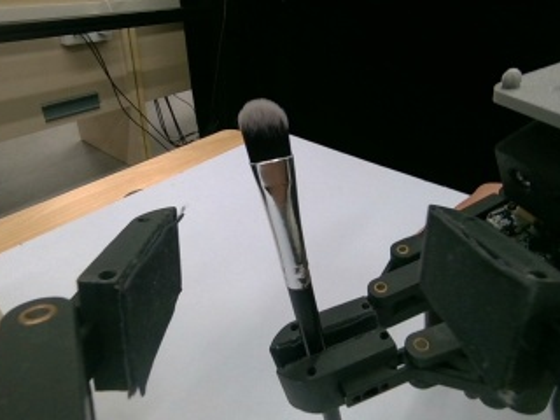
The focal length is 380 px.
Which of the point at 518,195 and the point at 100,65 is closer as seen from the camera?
the point at 518,195

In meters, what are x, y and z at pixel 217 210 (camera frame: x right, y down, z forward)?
(-0.070, 0.001, 0.421)

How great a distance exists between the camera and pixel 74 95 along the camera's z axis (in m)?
1.352

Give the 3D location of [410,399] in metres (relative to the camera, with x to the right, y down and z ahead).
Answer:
(0.085, 0.124, 0.251)

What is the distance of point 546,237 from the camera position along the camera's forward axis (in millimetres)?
141

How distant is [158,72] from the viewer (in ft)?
5.207

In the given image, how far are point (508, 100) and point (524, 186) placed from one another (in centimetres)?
3.2

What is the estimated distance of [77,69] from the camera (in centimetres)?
131.9

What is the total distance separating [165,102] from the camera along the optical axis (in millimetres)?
1807

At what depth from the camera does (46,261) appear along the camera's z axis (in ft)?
1.113

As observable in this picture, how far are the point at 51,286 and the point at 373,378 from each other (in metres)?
0.292

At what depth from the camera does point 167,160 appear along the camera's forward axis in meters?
0.559

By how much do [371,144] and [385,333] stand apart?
1.197 m

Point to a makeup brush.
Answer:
(287, 230)

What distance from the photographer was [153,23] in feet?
3.795

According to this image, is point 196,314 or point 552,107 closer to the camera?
point 552,107

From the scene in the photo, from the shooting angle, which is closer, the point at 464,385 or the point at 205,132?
the point at 464,385

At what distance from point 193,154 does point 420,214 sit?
0.336 meters
